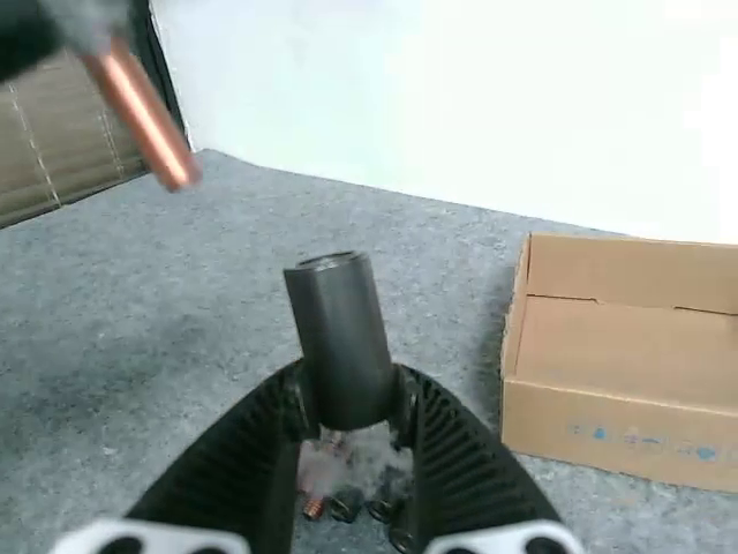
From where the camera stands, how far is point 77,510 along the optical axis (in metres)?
0.260

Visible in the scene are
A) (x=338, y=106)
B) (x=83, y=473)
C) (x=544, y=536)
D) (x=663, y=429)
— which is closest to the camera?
(x=544, y=536)

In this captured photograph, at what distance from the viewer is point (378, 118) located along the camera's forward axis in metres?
0.537

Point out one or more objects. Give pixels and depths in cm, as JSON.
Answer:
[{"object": "dark sleeve", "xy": [338, 334], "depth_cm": 11.3}]

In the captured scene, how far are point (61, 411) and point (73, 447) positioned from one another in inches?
1.49

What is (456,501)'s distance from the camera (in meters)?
0.084

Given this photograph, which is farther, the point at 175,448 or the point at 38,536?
the point at 175,448

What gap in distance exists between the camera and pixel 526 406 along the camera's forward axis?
0.247 meters

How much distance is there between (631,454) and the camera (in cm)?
24.2

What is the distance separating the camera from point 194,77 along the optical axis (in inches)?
26.36

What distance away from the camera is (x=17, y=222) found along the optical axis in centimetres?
64.0

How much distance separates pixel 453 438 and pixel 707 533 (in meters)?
0.193

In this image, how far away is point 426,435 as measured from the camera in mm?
101

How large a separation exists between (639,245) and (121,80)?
0.318 metres

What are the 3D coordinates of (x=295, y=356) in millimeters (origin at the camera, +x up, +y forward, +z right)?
(-52, 347, -58)

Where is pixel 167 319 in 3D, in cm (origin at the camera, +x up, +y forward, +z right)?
(-3.2, 40.0, -16.4)

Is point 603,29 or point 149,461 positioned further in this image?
point 603,29

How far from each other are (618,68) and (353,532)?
36.8 centimetres
